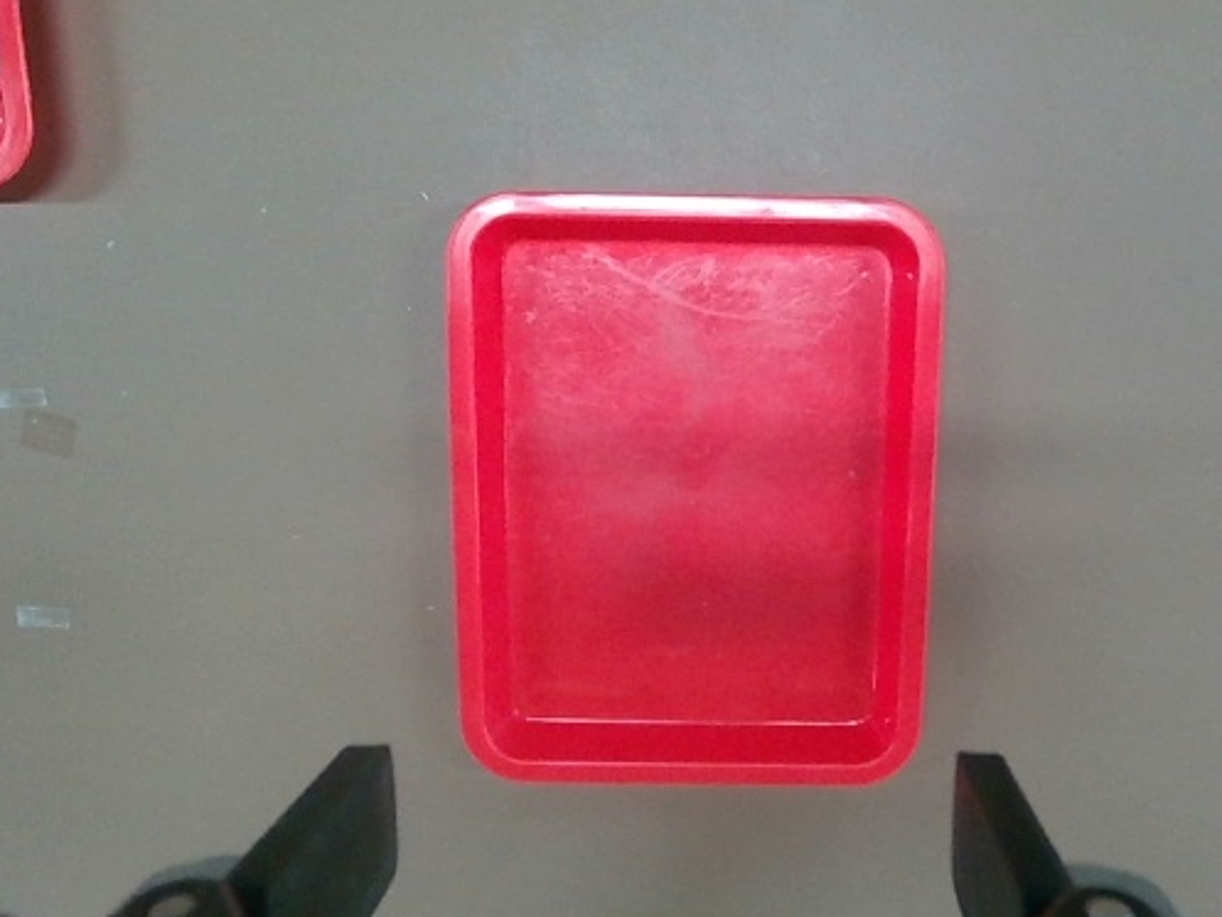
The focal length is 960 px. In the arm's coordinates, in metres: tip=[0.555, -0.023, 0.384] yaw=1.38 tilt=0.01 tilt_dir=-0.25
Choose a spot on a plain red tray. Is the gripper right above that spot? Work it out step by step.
Plain red tray: pixel (694, 379)
Going straight down, the gripper lands at: (721, 445)
Gap right in the picture ≈ -0.014 m
Gap up in the picture ≈ 0.038 m
Picture right, in the arm's axes = (cos(yaw), sin(yaw)) = (cos(1.38), sin(1.38)) = (0.190, 0.982)
Picture up, in the arm's axes = (-sin(yaw), cos(yaw)) = (-0.982, 0.190)
Move = gap right × picture right + gap up × picture up = -0.014 × (0.190, 0.982) + 0.038 × (-0.982, 0.190) = (-0.040, -0.007) m
Goal = tip + move = (0.555, -0.023) + (-0.040, -0.007) = (0.515, -0.030) m
Length of the move = √((-0.040)² + (-0.007)²) = 0.041 m
Lined up (within 0.02 m)? 0.041 ≥ 0.02, so no
